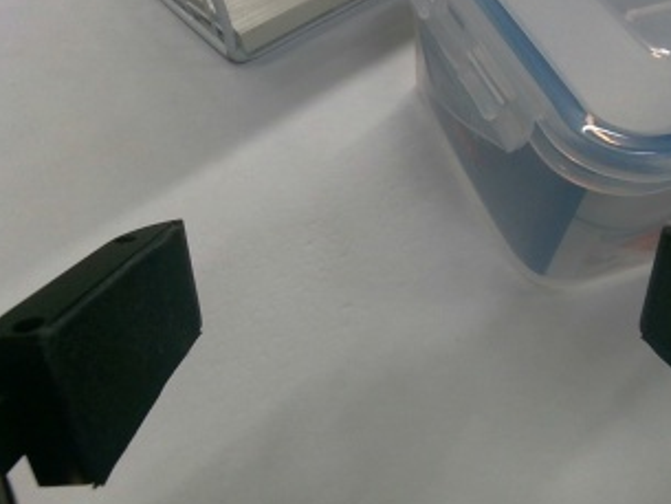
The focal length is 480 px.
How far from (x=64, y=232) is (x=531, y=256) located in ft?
0.525

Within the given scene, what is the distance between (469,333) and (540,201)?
0.143 feet

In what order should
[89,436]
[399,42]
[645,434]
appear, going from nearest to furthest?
[89,436] < [645,434] < [399,42]

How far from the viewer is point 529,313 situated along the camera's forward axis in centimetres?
14.0

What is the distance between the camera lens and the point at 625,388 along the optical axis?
12.4 centimetres

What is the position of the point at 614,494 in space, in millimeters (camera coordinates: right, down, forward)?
(70, 61, 112)

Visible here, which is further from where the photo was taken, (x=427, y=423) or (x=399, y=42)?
(x=399, y=42)

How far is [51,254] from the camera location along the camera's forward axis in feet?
0.574

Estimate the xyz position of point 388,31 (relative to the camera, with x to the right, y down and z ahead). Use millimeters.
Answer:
(25, -102, 219)

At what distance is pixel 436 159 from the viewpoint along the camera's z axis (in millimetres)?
176

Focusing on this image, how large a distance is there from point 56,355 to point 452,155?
14.5 cm

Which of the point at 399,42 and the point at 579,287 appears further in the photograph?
the point at 399,42

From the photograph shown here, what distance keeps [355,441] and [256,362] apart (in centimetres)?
3.7

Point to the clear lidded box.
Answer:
(636, 108)

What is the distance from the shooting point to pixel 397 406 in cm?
13.1

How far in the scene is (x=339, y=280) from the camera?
15.4 cm

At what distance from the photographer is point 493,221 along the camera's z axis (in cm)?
15.8

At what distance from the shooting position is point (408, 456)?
12.4 cm
